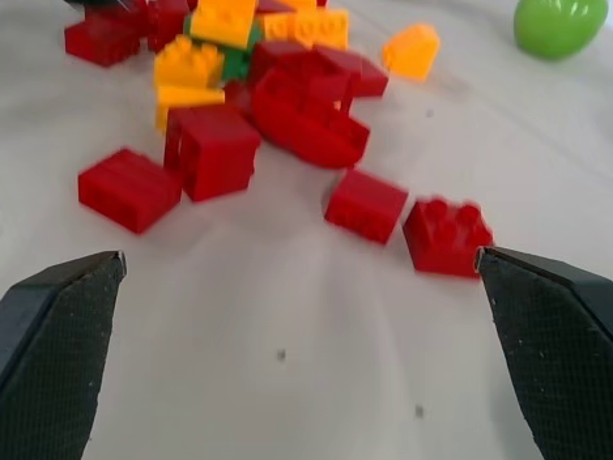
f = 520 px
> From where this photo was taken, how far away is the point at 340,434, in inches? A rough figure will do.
6 inches
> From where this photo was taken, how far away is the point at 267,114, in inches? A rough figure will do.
10 inches
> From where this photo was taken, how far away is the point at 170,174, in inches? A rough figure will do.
8 inches
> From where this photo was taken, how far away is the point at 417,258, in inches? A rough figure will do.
9 inches
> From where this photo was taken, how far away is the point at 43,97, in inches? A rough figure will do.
10 inches
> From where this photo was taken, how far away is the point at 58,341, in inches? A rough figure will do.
3 inches
